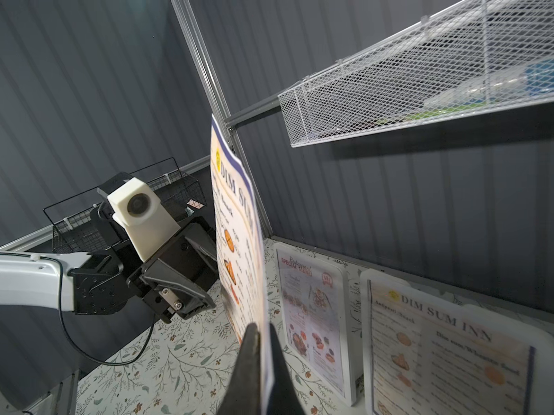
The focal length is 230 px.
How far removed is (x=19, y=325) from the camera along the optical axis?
1.819 feet

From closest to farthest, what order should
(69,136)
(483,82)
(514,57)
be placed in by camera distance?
(514,57)
(483,82)
(69,136)

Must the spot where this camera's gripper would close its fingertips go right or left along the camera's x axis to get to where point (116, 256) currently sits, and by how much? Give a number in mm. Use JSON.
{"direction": "left", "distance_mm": 205}

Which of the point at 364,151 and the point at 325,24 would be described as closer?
the point at 325,24

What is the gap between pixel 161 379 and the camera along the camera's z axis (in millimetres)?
526

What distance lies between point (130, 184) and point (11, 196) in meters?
0.608

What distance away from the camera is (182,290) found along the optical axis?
8.67 inches

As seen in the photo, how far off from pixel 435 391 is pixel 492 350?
0.086m

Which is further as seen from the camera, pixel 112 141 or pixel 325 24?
pixel 112 141

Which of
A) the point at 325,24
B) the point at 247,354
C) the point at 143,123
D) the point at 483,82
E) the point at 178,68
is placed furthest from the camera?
the point at 178,68

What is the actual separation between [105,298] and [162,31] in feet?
2.533

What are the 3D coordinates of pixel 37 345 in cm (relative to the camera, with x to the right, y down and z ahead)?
(-62.6, 33.9, 57.8)

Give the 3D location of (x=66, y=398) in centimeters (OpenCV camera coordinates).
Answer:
(-52.8, 44.8, 55.9)

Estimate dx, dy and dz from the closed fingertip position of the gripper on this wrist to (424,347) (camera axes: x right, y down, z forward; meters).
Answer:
(0.167, 0.095, 0.173)

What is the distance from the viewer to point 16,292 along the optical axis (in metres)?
0.271

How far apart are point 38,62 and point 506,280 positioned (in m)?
1.126

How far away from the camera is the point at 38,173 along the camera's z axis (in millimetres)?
558

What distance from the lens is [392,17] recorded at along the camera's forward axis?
1.300ft

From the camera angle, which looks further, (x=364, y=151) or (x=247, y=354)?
(x=364, y=151)

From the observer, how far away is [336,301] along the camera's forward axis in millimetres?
349

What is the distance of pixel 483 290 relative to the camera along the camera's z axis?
49.7cm

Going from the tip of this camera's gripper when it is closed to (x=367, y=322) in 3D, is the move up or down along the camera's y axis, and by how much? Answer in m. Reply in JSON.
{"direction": "down", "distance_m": 0.096}

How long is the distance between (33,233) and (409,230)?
3.011 feet

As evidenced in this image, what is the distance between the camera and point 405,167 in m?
0.498

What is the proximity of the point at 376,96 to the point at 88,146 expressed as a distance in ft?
2.377

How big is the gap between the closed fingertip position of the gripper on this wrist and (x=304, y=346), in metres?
0.404

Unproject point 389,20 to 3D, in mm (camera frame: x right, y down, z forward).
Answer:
(188, -295, 400)
